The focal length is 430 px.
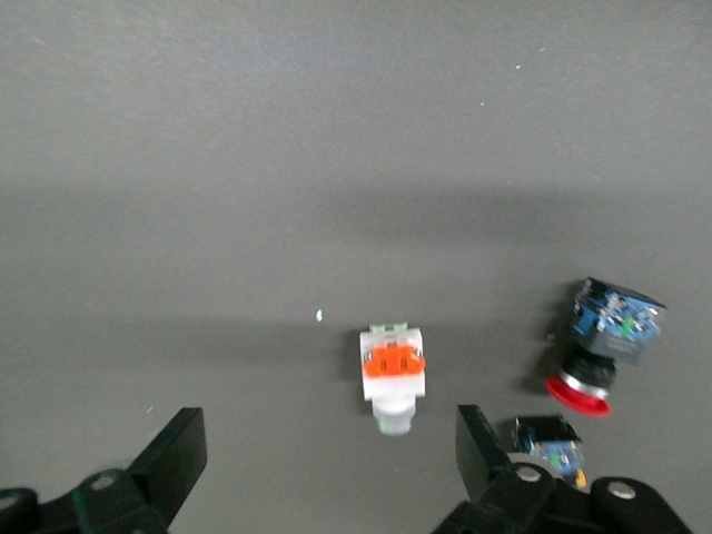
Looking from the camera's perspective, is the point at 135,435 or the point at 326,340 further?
the point at 135,435

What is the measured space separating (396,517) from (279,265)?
21.9 cm

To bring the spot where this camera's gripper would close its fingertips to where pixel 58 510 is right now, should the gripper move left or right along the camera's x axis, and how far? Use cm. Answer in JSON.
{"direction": "left", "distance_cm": 6.2}

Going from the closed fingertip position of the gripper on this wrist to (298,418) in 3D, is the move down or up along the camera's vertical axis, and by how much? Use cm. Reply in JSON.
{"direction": "down", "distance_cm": 3.9}

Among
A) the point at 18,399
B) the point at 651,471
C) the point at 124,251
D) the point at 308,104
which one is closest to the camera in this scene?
the point at 308,104

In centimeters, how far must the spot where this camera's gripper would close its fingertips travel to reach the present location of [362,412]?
13.6

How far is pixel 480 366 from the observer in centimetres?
28.5

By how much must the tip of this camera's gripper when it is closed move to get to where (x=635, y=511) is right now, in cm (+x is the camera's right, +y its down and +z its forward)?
(6.8, -1.2, -7.4)

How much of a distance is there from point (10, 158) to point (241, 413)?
202mm

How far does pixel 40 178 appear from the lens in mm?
238

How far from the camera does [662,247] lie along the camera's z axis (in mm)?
259

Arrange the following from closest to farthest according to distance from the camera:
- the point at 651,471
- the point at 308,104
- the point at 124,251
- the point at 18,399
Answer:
the point at 308,104
the point at 124,251
the point at 18,399
the point at 651,471

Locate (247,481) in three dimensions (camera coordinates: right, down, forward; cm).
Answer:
(-8.2, 15.3, 31.3)

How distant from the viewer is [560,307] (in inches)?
10.68

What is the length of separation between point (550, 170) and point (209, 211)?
0.640 feet

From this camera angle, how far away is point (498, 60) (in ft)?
0.732

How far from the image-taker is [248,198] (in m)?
0.244

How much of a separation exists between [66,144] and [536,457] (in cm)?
33.5

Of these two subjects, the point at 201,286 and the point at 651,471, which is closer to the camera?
the point at 201,286

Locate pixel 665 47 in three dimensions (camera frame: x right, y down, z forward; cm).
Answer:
(15.9, -11.7, 22.3)

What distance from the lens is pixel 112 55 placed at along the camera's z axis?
0.218m

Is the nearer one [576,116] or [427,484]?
[576,116]

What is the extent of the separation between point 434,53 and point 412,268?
0.118 metres

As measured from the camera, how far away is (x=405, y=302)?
268 mm

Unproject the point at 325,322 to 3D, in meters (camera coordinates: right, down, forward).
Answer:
(-0.021, 0.032, 0.271)

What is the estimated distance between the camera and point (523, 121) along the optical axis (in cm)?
23.3

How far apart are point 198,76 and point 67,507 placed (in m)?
0.199
